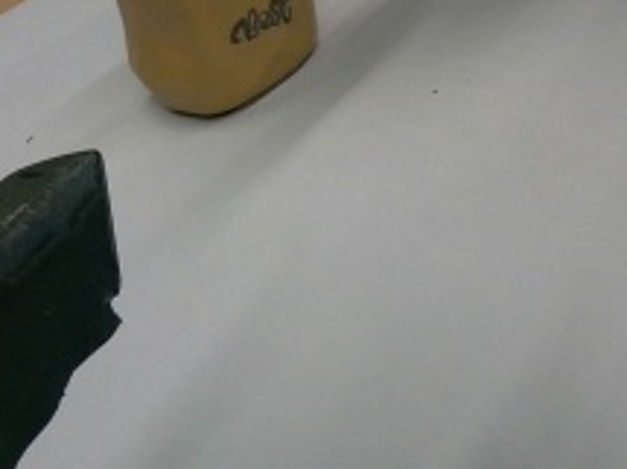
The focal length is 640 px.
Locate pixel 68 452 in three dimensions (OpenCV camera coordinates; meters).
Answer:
(-0.064, 0.057, 0.171)

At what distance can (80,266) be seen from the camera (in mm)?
85

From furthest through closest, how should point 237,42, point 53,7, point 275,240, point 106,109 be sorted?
point 53,7 > point 106,109 > point 237,42 > point 275,240

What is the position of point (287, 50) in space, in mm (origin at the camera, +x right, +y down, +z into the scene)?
(-11, -78, 268)

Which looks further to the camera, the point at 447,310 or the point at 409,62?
the point at 409,62

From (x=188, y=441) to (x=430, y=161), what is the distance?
120 mm

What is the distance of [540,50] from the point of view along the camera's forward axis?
25.3 centimetres

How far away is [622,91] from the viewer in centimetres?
22.4

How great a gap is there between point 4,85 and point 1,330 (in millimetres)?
304

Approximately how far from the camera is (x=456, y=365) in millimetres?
163

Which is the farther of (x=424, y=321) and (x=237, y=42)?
(x=237, y=42)

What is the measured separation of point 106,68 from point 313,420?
0.766 feet

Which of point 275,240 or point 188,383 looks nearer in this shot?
point 188,383

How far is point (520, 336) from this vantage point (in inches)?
6.47

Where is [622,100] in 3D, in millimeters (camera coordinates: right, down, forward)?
(112, -48, 221)

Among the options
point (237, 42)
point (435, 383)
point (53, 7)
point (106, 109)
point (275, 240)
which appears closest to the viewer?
point (435, 383)

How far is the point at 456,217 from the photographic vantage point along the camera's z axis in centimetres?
19.9

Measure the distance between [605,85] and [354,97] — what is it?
3.80 inches

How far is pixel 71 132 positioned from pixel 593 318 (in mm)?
229

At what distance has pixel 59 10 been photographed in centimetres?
39.1

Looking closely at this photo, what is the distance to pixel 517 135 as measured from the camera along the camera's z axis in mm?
220

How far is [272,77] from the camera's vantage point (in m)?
0.268
